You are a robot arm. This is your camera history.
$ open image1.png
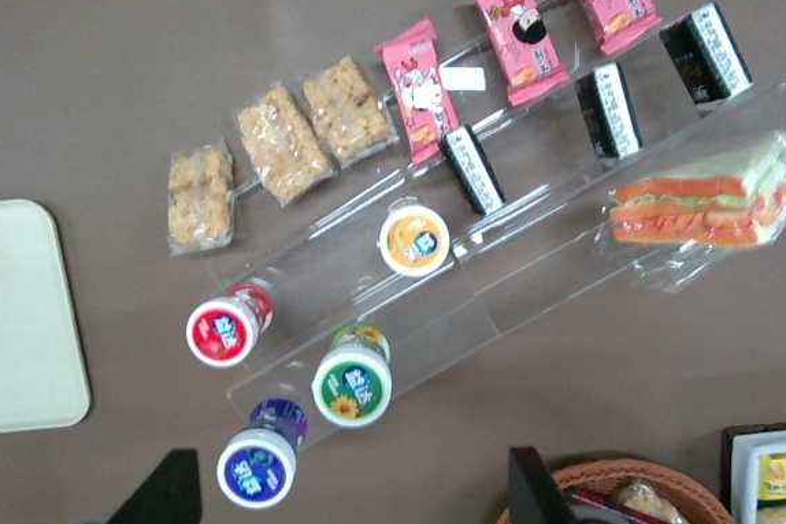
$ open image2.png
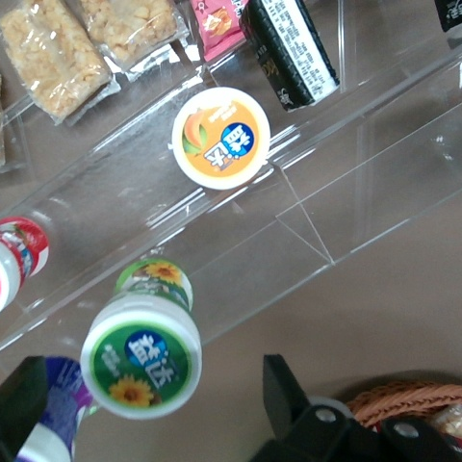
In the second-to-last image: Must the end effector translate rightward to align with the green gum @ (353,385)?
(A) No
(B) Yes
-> A
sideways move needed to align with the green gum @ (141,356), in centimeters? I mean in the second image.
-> left: 0.8 cm
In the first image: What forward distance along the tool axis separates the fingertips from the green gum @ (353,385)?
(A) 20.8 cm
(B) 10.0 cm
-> A
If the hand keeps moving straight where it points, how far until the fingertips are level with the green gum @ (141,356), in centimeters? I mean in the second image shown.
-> 0.9 cm
